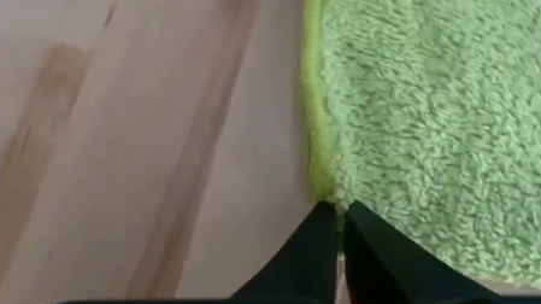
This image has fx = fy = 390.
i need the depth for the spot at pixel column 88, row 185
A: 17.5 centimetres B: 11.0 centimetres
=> B
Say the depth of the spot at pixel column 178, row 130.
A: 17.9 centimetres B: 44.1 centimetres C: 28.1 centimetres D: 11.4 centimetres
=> D
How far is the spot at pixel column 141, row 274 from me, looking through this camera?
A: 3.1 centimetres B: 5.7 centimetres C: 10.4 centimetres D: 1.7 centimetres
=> C
